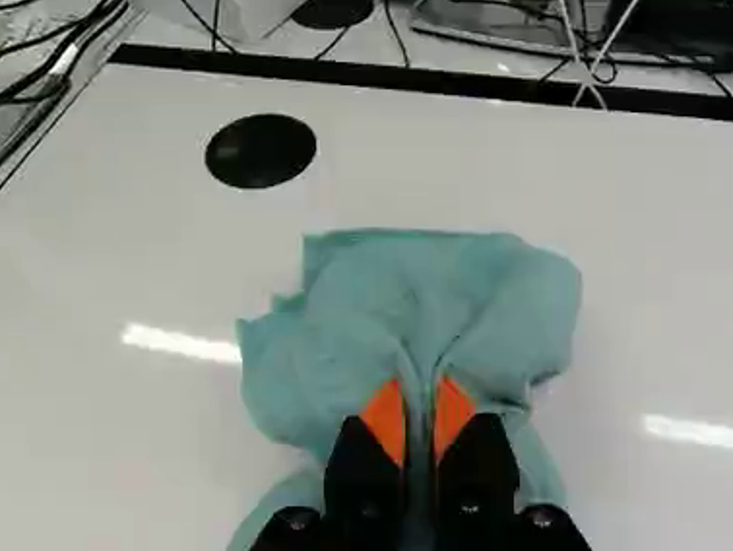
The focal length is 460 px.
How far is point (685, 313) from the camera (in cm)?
30.0
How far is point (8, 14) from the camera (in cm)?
57.1
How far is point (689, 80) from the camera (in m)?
0.42
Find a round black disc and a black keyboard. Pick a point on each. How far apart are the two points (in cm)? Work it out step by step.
Round black disc: pixel (262, 150), depth ≈ 37.8 cm
Black keyboard: pixel (693, 4), depth ≈ 42.3 cm
Offset in the image plane ≈ 41.1 cm
Depth offset = 42.3 - 37.8 = 4.5 cm
Total distance = √(offset in the image plane² + depth offset²) = √(41.1² + 4.5²) = 41.3 cm
